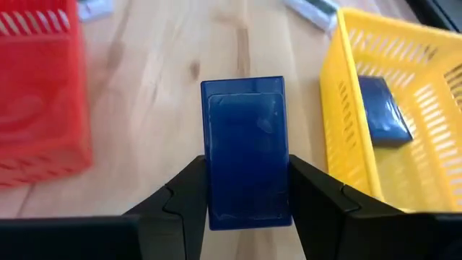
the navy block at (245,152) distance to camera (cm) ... 9
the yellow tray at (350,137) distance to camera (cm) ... 13
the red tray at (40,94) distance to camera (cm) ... 16
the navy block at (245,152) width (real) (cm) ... 3
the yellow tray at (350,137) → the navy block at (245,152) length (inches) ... 3
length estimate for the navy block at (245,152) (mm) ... 61
